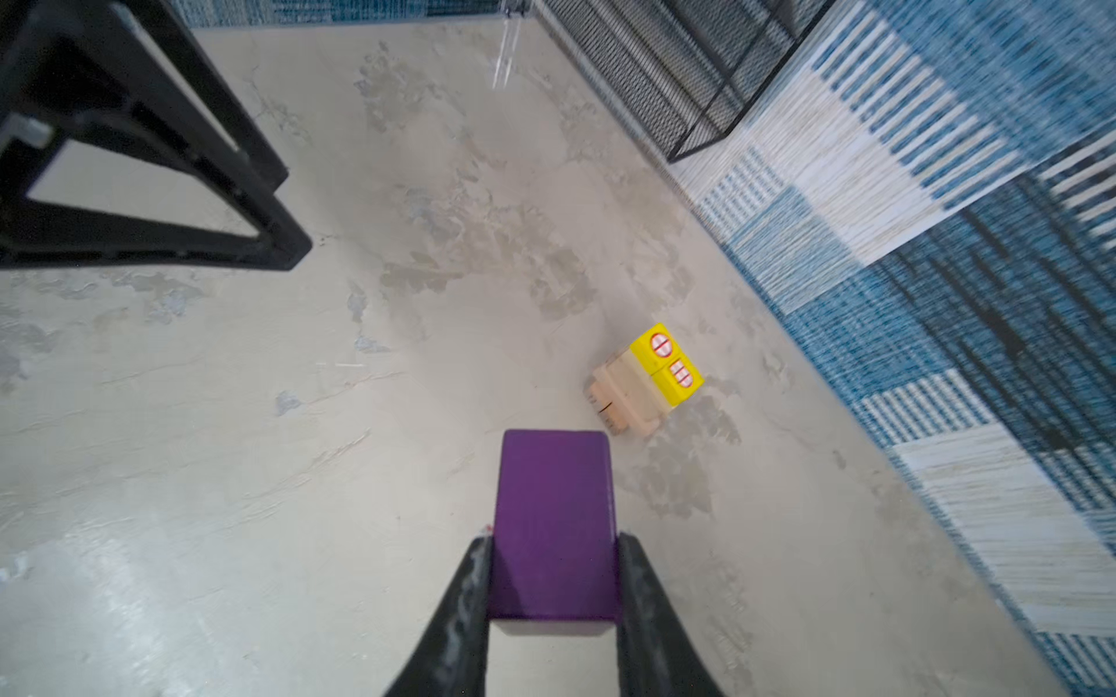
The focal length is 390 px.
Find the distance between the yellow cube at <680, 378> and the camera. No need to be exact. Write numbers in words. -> thirty-one centimetres
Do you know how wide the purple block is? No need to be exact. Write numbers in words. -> three centimetres
